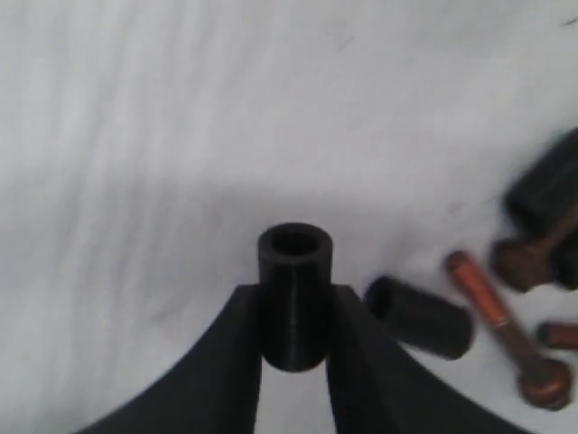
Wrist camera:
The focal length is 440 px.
Input: which is deeper the spot at pixel x=251, y=92 or the short black cylindrical sleeve seen at x=295, y=263
(a) the spot at pixel x=251, y=92 (b) the short black cylindrical sleeve seen at x=295, y=263
Output: a
Input: Does the spot at pixel x=448, y=166 appear deeper in the image than the spot at pixel x=31, y=349?
(a) Yes (b) No
Output: a
Input: distance from camera to the spot at pixel x=132, y=163?
(a) 4.6 inches (b) 8.4 inches (c) 2.5 inches
Output: a
Input: Roughly how far is the short black cylindrical sleeve seen at x=295, y=263 from the spot at pixel x=251, y=92 in the actual scene?
(a) 4.1 inches (b) 2.0 inches (c) 1.0 inches
Output: b
Input: Please determine whether the spot at pixel x=536, y=18 is closer to the camera than the spot at pixel x=328, y=271.
(a) No (b) Yes
Output: a
Input: Report the depth value at the spot at pixel x=526, y=163.
(a) 28.7 inches (b) 6.1 inches (c) 62.4 inches (d) 13.2 inches
Output: b
Input: Length of the straight line joining the spot at pixel x=31, y=349 and the spot at pixel x=132, y=163?
(a) 1.1 inches (b) 2.2 inches
Output: b
